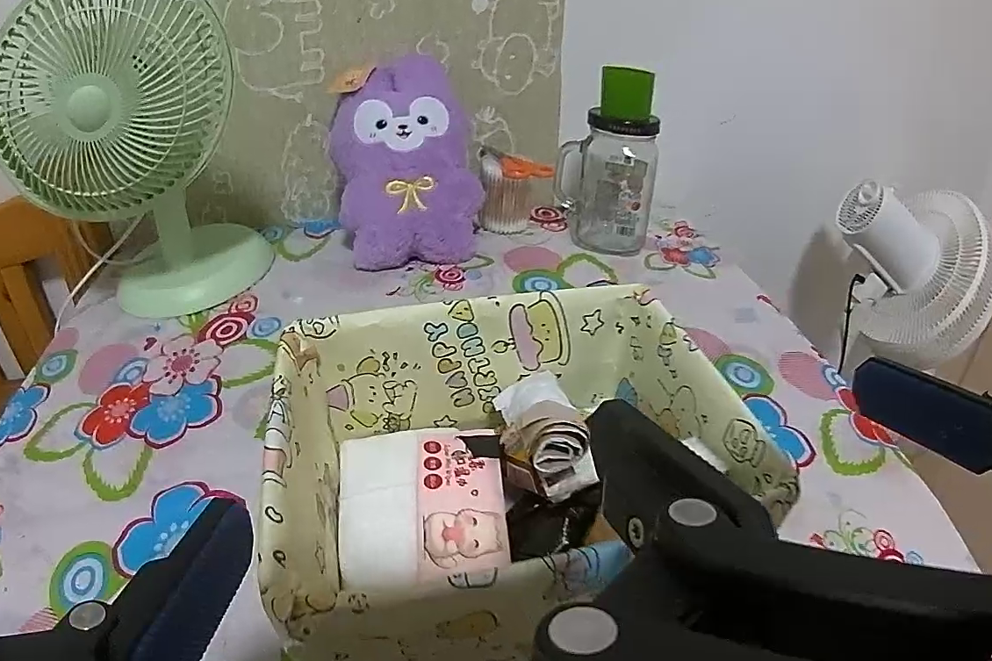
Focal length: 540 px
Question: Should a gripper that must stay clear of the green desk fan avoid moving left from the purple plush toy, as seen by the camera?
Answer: yes

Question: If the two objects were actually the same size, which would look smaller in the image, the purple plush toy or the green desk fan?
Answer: the purple plush toy

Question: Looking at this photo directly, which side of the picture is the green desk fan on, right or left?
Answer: left

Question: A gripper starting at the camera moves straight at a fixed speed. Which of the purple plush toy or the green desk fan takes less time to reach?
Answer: the green desk fan

